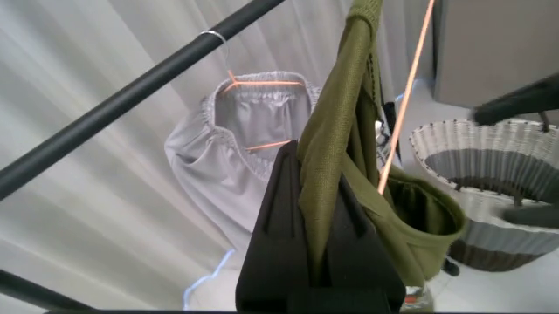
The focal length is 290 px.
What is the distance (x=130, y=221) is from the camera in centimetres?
106.8

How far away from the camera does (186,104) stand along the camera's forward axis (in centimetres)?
101.4

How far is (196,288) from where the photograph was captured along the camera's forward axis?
143.5 centimetres

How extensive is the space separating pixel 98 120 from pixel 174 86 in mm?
688

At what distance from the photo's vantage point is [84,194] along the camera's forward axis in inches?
36.48

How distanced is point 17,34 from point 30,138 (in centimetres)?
27.3

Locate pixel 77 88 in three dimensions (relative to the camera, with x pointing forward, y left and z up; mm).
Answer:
(802, 577, 207)

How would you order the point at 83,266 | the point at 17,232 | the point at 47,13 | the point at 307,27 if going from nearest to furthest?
the point at 47,13 → the point at 17,232 → the point at 83,266 → the point at 307,27

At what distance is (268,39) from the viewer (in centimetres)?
110.3

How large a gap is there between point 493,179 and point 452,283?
43.5 centimetres

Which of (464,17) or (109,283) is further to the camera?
(464,17)

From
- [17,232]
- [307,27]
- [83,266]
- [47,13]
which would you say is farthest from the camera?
[307,27]

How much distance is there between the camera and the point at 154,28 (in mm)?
863

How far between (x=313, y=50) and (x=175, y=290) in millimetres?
1286

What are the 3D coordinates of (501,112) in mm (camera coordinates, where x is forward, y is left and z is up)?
(236, -188, 41)

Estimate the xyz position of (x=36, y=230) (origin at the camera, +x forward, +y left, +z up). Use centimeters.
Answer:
(87.0, 75.4, -21.8)

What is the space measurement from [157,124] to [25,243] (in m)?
0.54

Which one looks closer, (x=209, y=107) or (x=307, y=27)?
(x=209, y=107)

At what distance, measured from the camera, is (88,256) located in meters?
1.00

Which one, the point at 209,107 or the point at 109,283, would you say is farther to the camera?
the point at 109,283

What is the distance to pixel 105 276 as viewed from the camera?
3.461 feet

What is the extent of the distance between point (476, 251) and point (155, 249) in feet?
4.00

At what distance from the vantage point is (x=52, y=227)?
902 millimetres
